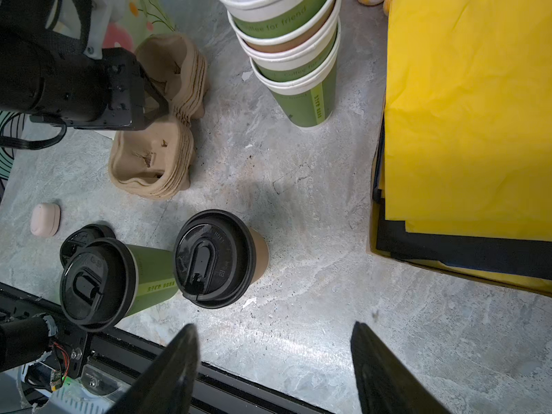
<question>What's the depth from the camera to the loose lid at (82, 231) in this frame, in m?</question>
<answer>0.379 m.</answer>
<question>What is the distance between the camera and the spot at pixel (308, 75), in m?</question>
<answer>0.205 m.</answer>
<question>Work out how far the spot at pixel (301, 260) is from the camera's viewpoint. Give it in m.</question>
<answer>0.294 m.</answer>
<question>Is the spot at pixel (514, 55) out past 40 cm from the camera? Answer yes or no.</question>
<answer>No.</answer>
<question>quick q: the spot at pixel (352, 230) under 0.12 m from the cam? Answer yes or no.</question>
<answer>No.</answer>
